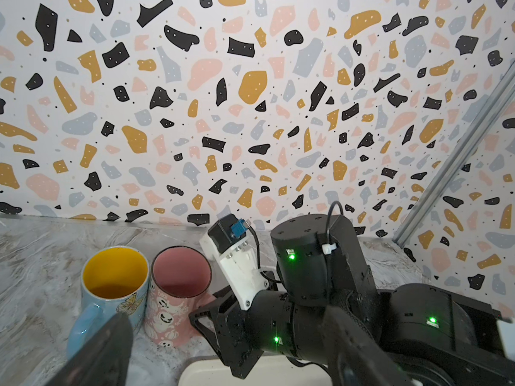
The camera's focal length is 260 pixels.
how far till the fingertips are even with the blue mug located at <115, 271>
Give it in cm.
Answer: About 22.8 cm.
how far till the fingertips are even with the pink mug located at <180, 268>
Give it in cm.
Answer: About 24.4 cm.
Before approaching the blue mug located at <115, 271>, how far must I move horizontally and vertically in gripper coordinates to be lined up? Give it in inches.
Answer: The in-plane displacement from the gripper axis to the blue mug located at <115, 271> amounts to 6.5 in to the left and 7.9 in down.
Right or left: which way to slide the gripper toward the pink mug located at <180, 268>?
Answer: From what I can see, left.
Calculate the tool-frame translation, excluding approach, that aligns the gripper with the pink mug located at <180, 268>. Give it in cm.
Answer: The gripper should go 7.2 cm to the left and 21.2 cm down.
